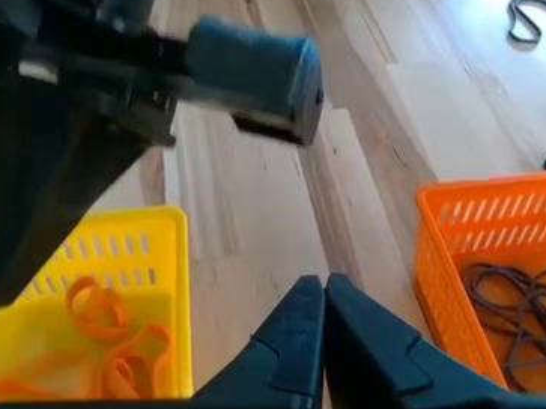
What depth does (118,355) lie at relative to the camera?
8.65 inches

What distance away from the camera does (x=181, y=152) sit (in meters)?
0.321

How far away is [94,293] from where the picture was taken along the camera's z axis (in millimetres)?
239

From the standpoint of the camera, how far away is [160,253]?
9.24 inches

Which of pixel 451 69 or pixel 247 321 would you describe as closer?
pixel 247 321

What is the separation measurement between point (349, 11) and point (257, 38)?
0.350 metres

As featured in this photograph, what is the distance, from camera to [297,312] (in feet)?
0.268

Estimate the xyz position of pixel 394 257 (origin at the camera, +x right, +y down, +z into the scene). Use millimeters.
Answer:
(70, 31, 280)

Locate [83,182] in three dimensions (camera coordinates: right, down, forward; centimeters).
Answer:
(-6.2, -0.7, 16.0)

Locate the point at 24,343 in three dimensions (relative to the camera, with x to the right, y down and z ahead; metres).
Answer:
(-0.119, 0.067, 0.235)

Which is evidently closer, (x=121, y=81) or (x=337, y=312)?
(x=337, y=312)

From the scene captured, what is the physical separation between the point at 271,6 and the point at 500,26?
0.671ft

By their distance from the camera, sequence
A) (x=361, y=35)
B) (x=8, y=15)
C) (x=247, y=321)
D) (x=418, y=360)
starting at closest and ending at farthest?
(x=418, y=360), (x=8, y=15), (x=247, y=321), (x=361, y=35)

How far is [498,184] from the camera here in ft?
0.798

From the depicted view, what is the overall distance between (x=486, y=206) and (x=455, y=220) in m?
0.017

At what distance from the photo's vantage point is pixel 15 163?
5.68 inches

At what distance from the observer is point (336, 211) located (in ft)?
0.979

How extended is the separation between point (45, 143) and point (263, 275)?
0.500 ft

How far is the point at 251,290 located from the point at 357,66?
213mm

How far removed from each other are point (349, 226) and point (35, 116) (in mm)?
194

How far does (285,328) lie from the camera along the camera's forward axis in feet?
0.248

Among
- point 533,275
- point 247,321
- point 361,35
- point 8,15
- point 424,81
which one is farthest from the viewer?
point 361,35

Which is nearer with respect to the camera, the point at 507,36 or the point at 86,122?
the point at 86,122
